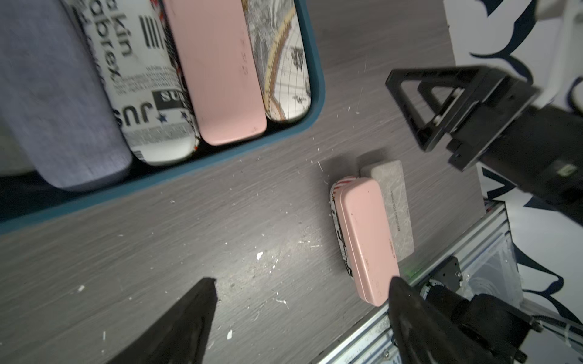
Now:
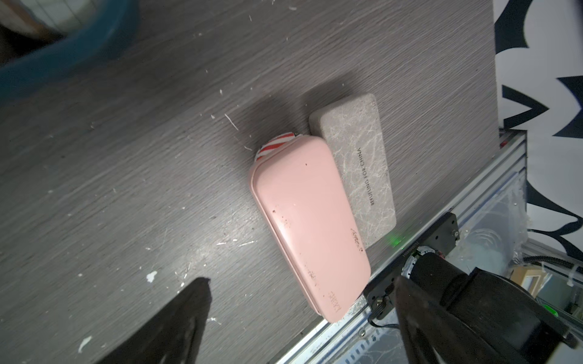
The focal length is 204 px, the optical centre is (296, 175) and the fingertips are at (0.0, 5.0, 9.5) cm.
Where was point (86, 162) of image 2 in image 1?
[250, 176]
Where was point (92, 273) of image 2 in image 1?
[231, 244]
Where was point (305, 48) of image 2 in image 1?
[361, 132]
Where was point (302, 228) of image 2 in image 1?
[363, 229]
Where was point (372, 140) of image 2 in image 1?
[399, 187]
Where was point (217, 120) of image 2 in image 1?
[313, 164]
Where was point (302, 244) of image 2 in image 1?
[363, 239]
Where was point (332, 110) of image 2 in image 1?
[378, 166]
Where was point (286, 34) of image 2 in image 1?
[353, 124]
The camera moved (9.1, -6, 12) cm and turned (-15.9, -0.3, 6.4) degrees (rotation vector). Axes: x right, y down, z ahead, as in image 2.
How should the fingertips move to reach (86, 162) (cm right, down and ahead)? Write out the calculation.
Match in image 1: (250, 176)
Lens distortion: small
Corrected for the turn = (250, 176) rotated by (15.9, 0.3, -6.4) degrees = (247, 123)
Parallax in x = 247 - 86 = 161 px
Pixels from centre = 247 - 296 = -49 px
Depth = (focal length · move right - pixels from centre · move ahead) / parallax = (204 · 9.1 - (-49) · 12) / 161 = (1856.4 - (-588)) / 161 = 2444.4 / 161 = 15.2 cm
Right of the camera ≈ -15.8 cm
Down from the camera ≈ -0.9 cm
From the fingertips = (right, down, depth) - fingertips = (-15.8, -0.9, 15.2) - (0.0, 5.0, 9.5) = (-15.8, -5.9, 5.7) cm
Would closing now pinch that exact spot? no
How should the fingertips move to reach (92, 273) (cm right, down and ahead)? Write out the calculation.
Match in image 1: (231, 244)
Lens distortion: small
Corrected for the turn = (231, 244) rotated by (15.9, 0.3, -6.4) degrees = (240, 191)
Parallax in x = 240 - 92 = 148 px
Pixels from centre = 240 - 296 = -56 px
Depth = (focal length · move right - pixels from centre · move ahead) / parallax = (204 · 9.1 - (-56) · 12) / 148 = (1856.4 - (-672)) / 148 = 2528.4 / 148 = 17.1 cm
Right of the camera ≈ -17.2 cm
Down from the camera ≈ 7.7 cm
From the fingertips = (right, down, depth) - fingertips = (-17.2, 7.7, 17.1) - (0.0, 5.0, 9.5) = (-17.2, 2.7, 7.6) cm
Would closing now pinch that exact spot? no
